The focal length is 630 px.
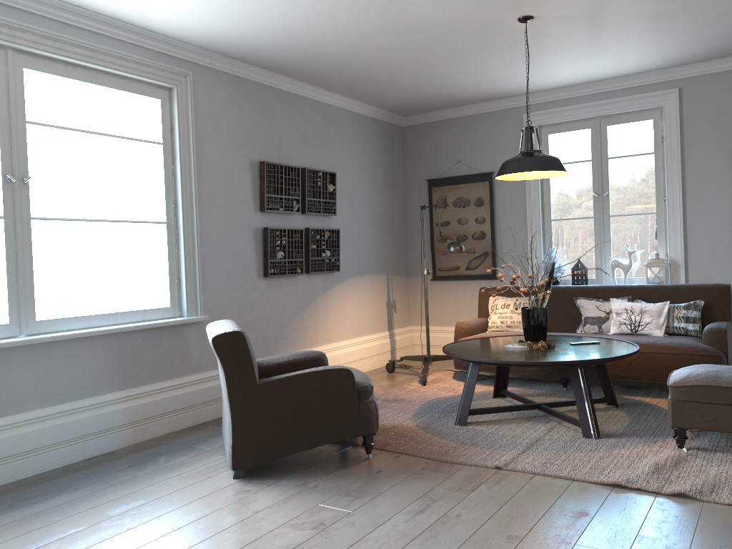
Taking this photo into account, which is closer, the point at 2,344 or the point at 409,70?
the point at 2,344

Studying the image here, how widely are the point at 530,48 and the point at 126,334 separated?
145 inches

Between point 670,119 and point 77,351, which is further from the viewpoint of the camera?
point 670,119

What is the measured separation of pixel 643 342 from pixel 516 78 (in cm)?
262

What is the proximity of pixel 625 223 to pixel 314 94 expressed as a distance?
10.4 feet

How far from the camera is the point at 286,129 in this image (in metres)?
5.56

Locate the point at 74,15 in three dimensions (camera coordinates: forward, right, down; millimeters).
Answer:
(3867, -1777, -1556)

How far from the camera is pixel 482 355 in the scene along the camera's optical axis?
4084mm

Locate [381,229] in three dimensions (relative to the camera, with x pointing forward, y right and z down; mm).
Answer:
(6839, 166, -445)

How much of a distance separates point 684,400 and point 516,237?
11.0 feet

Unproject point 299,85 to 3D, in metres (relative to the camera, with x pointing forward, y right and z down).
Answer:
(5.64, -0.59, -1.64)

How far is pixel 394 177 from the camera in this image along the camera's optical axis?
23.3 ft

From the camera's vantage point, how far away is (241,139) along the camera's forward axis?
5087 mm

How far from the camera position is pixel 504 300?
589cm

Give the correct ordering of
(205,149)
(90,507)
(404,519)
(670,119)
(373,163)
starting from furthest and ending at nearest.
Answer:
(373,163), (670,119), (205,149), (90,507), (404,519)

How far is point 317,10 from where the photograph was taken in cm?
404

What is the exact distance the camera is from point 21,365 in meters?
3.57

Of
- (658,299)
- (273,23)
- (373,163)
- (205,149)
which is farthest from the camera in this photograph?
(373,163)

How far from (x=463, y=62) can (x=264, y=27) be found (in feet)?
5.84

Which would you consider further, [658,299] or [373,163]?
[373,163]

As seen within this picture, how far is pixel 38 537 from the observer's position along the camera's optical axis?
8.93 feet

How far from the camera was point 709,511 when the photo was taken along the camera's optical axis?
2.70 metres

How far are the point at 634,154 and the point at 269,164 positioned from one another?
11.2 ft
